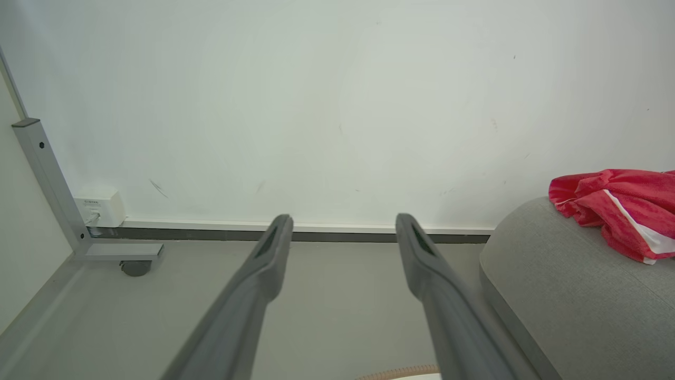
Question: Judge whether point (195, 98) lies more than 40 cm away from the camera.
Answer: Yes

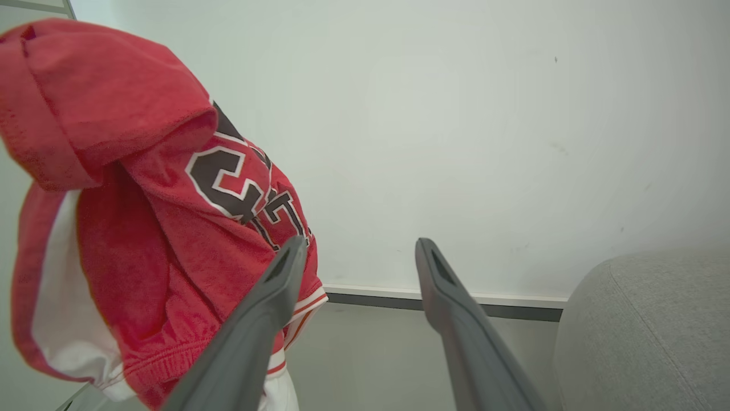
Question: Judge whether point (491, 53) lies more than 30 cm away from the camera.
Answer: Yes

